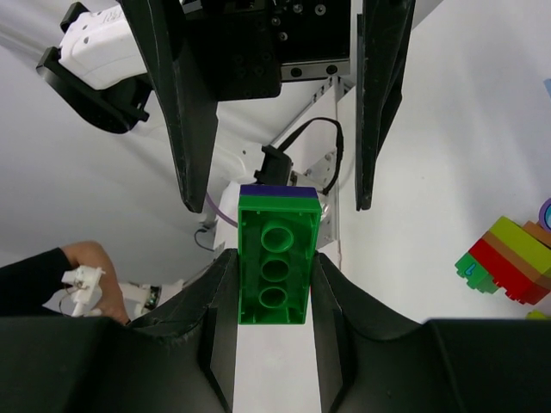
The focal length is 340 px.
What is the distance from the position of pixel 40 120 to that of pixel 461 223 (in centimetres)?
115.0

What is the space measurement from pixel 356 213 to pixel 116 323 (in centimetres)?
53.5

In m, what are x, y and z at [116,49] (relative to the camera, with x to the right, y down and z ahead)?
(-0.159, -0.155, 0.323)

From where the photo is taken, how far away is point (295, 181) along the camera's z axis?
1.995ft

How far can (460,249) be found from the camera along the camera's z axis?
1.238 ft

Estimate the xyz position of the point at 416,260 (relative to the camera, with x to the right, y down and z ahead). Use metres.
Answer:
(0.169, 0.062, 0.423)

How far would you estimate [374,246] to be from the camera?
0.49 metres

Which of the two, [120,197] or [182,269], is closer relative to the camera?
[120,197]

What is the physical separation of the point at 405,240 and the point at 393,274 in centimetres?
4.7

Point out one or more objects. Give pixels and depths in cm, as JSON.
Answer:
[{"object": "green brick", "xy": [274, 268], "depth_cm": 14.1}, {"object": "purple brick", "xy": [277, 190], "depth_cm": 13.9}]

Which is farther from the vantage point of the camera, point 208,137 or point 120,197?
point 120,197

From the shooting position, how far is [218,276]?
0.355ft

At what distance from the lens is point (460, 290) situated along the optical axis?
1.184ft

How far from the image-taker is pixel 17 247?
60.23 inches

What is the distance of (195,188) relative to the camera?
15.2 centimetres

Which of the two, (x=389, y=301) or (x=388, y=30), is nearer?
(x=388, y=30)

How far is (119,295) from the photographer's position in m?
0.90

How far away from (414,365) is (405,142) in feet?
1.70
